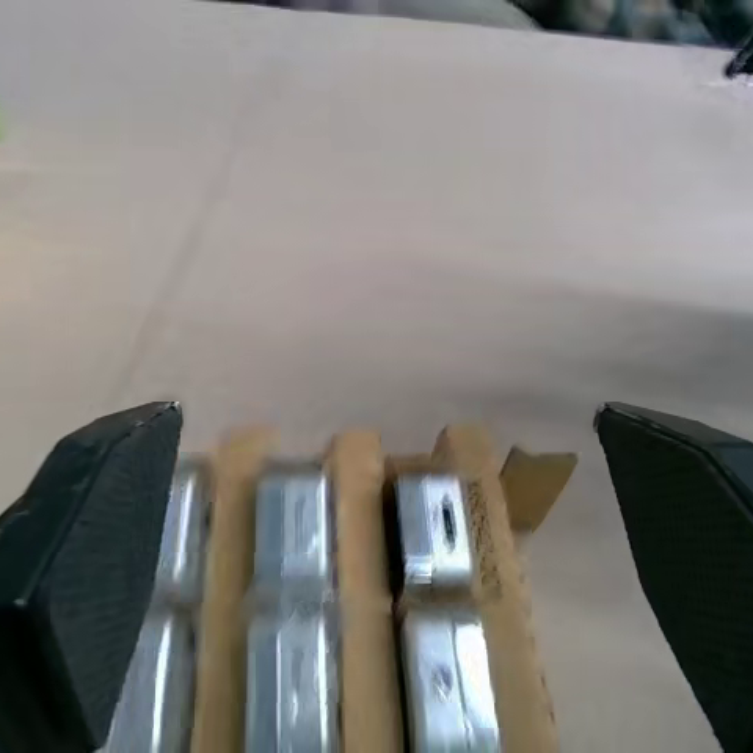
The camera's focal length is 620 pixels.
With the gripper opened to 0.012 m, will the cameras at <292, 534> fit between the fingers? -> No.
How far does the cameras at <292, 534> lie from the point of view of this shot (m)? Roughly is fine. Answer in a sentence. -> From where the picture was taken, the cameras at <292, 534> is about 0.20 m away.
